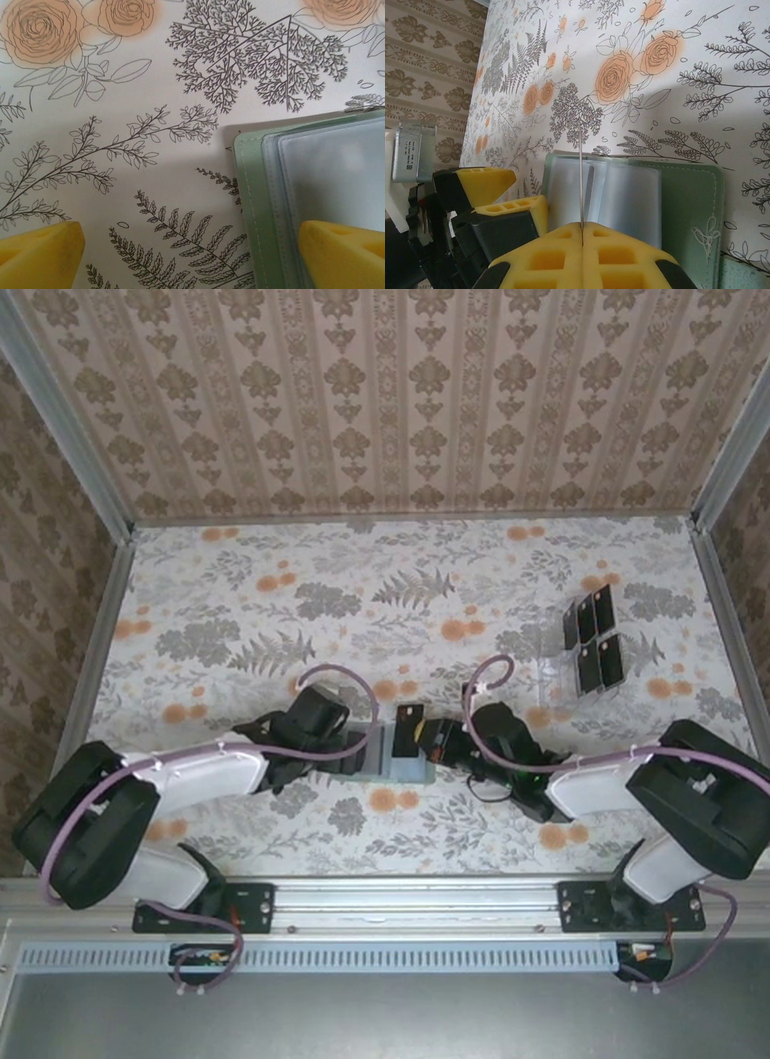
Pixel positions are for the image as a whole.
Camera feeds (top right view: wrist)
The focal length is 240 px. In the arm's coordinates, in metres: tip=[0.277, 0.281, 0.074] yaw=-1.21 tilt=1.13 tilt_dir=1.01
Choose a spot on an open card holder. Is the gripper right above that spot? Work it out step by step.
Open card holder: pixel (686, 199)
Spot straight below the gripper: (658, 232)
Gap right in the image ≈ 0.015 m
Gap up in the image ≈ 0.016 m
Image right, in the arm's axes = (cos(yaw), sin(yaw)) = (cos(-1.21), sin(-1.21)) = (0.353, -0.936)
Image up, in the arm's axes = (-sin(yaw), cos(yaw)) = (0.936, 0.353)
Move = gap right * image right + gap up * image up = 0.015 * (0.353, -0.936) + 0.016 * (0.936, 0.353) = (0.020, -0.008) m
Target = tip + move = (0.277, 0.281) + (0.020, -0.008) = (0.297, 0.273) m
Distance to move = sqrt(0.020^2 + (-0.008)^2) = 0.022 m
Lined up (within 0.02 m)? 0.022 >= 0.02, so no
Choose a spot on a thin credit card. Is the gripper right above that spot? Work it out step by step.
Thin credit card: pixel (581, 181)
Spot straight below the gripper: (658, 232)
Gap right in the image ≈ -0.045 m
Gap up in the image ≈ 0.033 m
Image right, in the arm's axes = (cos(yaw), sin(yaw)) = (cos(-1.21), sin(-1.21)) = (0.353, -0.936)
Image up, in the arm's axes = (-sin(yaw), cos(yaw)) = (0.936, 0.353)
Move = gap right * image right + gap up * image up = -0.045 * (0.353, -0.936) + 0.033 * (0.936, 0.353) = (0.015, 0.054) m
Target = tip + move = (0.277, 0.281) + (0.015, 0.054) = (0.292, 0.335) m
Distance to move = sqrt(0.015^2 + 0.054^2) = 0.056 m
Lined up (within 0.02 m)? 0.056 >= 0.02, so no
